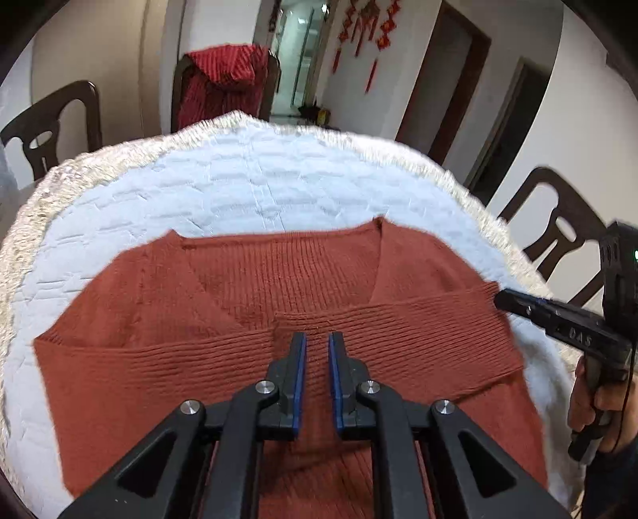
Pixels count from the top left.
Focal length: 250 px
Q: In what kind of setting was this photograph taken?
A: It was taken inside a room with dark chairs arranged around a covered table.
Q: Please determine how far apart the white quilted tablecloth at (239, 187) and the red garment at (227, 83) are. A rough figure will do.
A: 65 centimeters
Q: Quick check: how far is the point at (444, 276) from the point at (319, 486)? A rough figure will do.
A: 19 centimeters
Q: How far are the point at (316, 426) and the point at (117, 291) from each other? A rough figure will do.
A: 15 centimeters
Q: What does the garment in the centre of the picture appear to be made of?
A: It appears to be made of ribbed knitted fabric.
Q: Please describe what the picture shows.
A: Two black gripper jaws extend towards a rust-red sweater with its sleeves folded across it on a pale blue quilted cover, while a hand holds a black device at the right.
